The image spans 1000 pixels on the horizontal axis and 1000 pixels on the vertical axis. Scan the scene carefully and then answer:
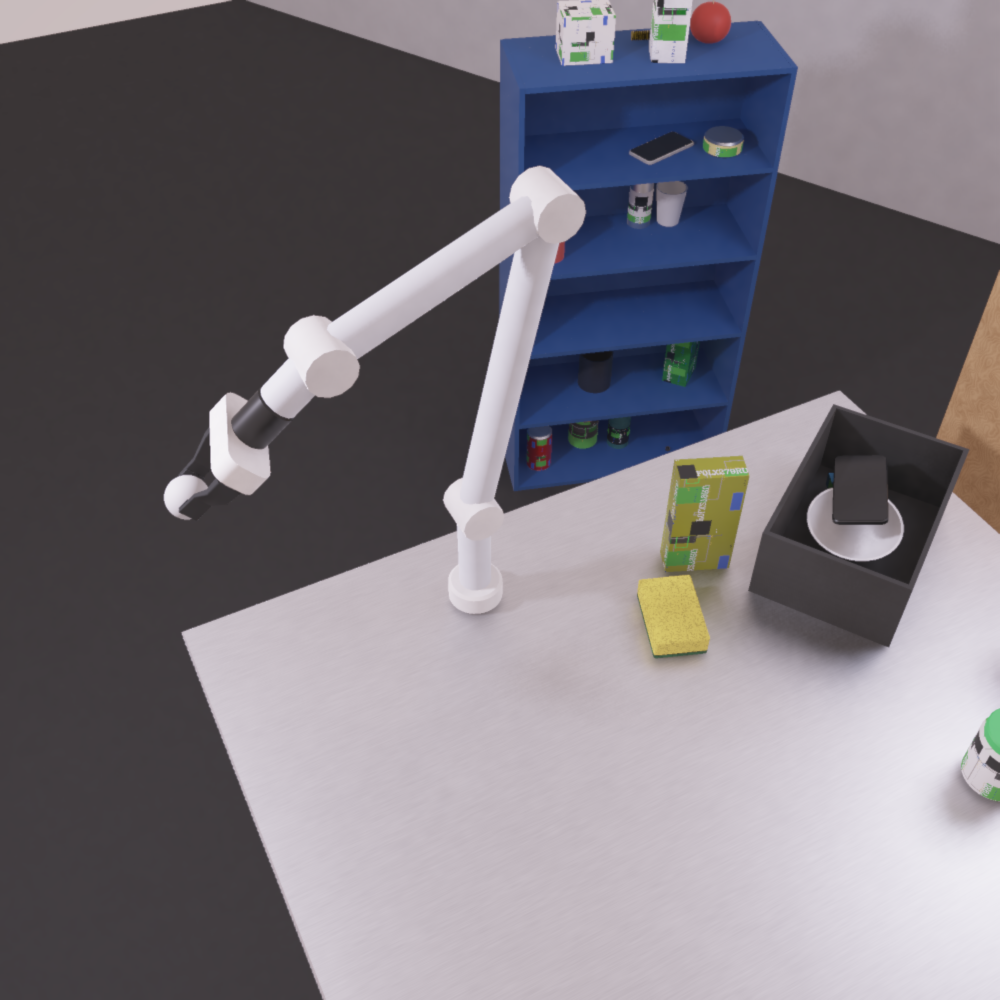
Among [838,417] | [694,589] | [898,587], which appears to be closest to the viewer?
[898,587]

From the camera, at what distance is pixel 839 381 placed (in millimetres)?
3296

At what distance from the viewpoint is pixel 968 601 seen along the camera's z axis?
5.108 ft

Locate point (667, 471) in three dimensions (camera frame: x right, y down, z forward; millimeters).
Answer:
(260, -44, 1738)

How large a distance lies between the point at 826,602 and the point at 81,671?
1775 mm

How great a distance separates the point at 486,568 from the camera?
1503 millimetres

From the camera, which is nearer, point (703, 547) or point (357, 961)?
point (357, 961)

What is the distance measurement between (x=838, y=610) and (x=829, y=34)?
9.404 ft

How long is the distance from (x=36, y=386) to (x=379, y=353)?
100.4cm

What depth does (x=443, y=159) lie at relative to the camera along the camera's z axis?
13.783 feet

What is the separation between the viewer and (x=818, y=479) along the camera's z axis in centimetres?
172.1

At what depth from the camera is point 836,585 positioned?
1477 millimetres

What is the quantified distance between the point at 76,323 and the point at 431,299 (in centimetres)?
269.4

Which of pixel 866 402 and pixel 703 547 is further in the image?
pixel 866 402

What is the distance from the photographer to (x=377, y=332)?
3.656ft

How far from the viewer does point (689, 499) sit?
1489mm

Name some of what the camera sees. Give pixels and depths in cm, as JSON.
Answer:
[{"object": "box", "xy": [703, 513], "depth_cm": 151.1}, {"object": "sponge", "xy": [672, 616], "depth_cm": 149.7}]

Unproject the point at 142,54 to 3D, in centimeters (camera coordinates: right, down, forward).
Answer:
(-154.1, -192.0, 482.8)
